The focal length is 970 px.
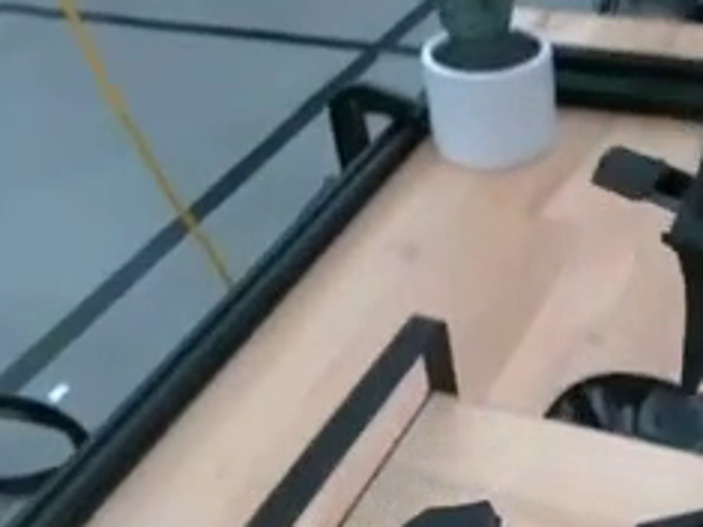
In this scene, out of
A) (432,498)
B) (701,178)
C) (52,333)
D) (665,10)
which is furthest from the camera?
(52,333)

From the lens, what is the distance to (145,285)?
2.219 meters

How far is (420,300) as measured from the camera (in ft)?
2.010

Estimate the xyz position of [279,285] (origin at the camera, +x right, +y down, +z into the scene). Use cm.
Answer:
(-4.1, 1.5, 64.1)

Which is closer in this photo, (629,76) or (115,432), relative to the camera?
(115,432)

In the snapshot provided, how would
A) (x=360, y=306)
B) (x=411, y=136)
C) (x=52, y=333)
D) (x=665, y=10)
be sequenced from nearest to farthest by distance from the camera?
(x=360, y=306)
(x=411, y=136)
(x=665, y=10)
(x=52, y=333)

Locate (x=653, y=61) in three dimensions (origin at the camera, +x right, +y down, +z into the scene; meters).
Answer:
(0.253, -0.172, 0.797)

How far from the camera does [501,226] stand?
2.172ft

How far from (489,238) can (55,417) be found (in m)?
1.148

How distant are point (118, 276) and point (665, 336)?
6.057 ft

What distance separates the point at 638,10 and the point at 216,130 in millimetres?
1285

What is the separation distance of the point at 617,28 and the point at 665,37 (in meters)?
0.048

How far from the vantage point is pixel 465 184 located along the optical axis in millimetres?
712

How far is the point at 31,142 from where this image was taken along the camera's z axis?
2872mm

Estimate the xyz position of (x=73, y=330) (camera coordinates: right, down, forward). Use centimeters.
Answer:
(-53.7, 14.1, 213.1)

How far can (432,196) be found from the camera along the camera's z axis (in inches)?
27.88

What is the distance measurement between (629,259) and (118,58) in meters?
2.837

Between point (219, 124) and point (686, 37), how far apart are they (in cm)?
206.3

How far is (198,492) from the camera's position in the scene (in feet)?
1.698

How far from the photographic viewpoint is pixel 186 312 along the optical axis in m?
2.118

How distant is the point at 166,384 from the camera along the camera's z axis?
0.571 m

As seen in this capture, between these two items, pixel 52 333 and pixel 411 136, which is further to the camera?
pixel 52 333

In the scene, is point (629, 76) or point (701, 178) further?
point (629, 76)
